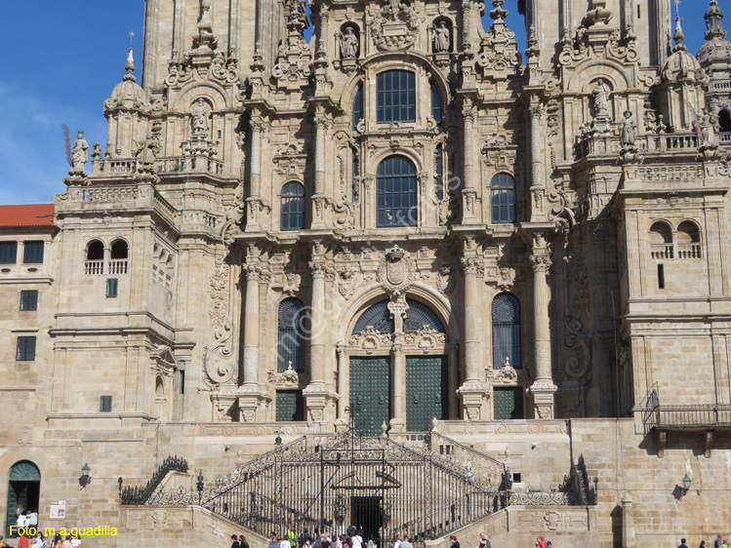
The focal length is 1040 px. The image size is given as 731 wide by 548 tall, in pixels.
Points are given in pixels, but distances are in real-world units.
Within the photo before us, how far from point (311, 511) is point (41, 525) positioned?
32.6 feet

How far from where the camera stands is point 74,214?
38.1 meters

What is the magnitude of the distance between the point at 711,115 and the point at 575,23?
7060 millimetres

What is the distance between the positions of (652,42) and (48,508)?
2961 centimetres

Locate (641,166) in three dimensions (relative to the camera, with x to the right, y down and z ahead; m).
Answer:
(9.72, -3.79, 36.62)

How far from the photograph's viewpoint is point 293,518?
3047cm

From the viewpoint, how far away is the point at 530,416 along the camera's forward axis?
129ft

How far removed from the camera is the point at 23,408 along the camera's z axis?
36.6 meters

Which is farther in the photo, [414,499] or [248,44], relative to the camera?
[248,44]

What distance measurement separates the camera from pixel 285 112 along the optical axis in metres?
44.2

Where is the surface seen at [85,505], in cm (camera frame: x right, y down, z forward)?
(-925, 766, 3438)

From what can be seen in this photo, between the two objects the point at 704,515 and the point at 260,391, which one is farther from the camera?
the point at 260,391

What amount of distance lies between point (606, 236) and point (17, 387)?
22.4 metres

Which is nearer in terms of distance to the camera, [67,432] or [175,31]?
[67,432]

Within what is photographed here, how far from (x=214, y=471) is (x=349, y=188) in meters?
14.1

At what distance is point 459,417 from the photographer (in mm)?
39998

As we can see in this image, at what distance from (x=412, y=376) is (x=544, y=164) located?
392 inches

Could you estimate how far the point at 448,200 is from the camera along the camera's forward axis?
42.7 meters

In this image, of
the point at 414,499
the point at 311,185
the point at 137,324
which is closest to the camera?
the point at 414,499

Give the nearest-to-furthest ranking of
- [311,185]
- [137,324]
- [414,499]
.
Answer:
[414,499]
[137,324]
[311,185]

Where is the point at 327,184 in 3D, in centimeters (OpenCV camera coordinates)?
(-157, -367, 4281)

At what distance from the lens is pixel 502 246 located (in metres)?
41.7

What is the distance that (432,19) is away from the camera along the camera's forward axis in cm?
4412
